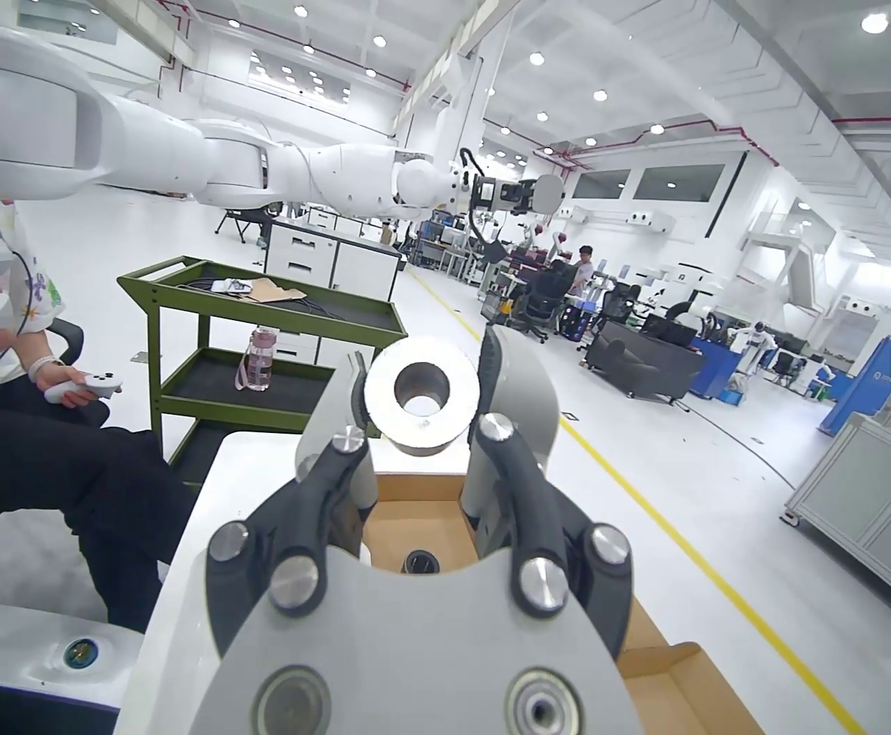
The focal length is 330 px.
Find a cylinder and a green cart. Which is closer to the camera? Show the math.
Cylinder: at (419, 560), depth ≈ 45.6 cm
Green cart: at (155, 362), depth ≈ 83.4 cm
Depths: 45.6 < 83.4
Closer: cylinder
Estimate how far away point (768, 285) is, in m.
4.601
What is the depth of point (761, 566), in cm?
159.0
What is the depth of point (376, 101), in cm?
618.0
